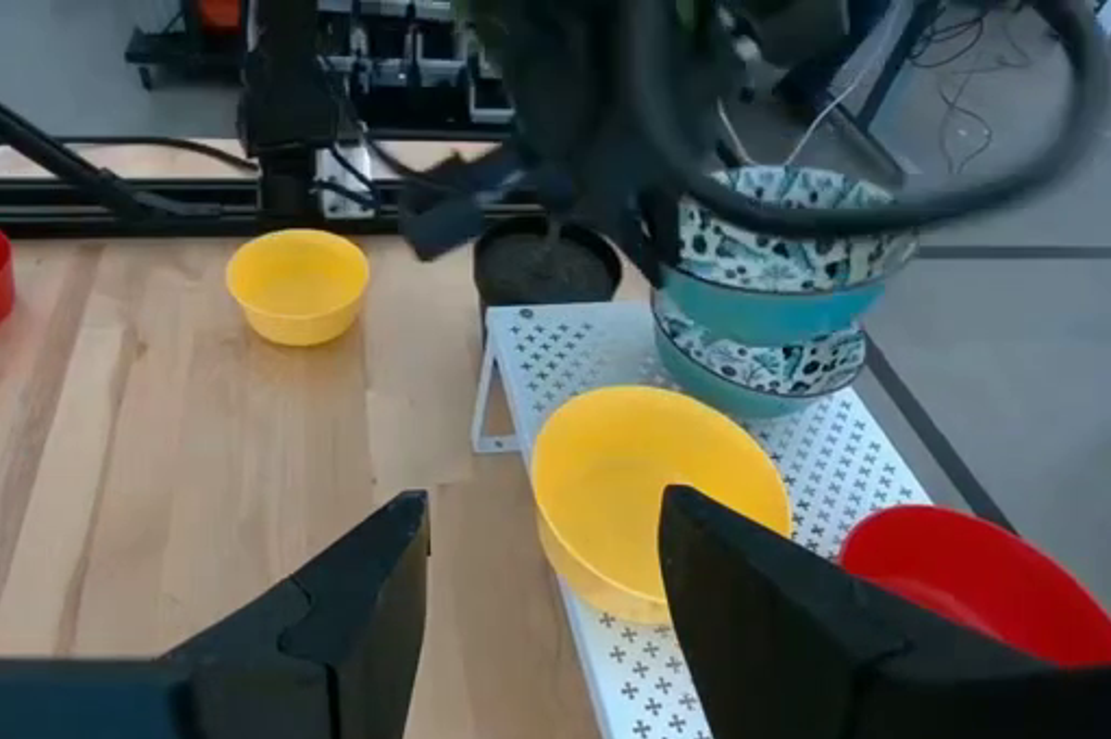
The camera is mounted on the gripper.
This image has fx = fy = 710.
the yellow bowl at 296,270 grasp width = 4.5 in
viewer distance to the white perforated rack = 17.3 in
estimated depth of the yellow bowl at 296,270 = 25.3 in
